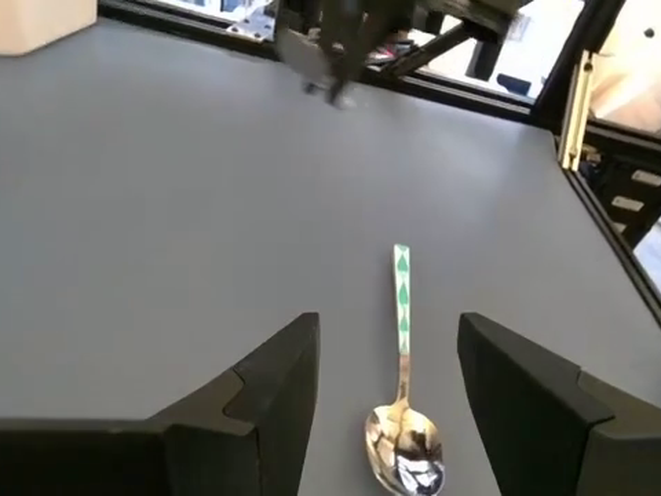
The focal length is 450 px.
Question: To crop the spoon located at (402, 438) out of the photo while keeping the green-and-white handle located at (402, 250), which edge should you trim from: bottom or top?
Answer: Bottom

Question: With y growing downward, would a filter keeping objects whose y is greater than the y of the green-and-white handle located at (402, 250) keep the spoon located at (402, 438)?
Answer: Yes

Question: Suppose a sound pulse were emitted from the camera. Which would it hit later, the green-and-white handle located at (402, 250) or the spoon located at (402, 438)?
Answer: The green-and-white handle

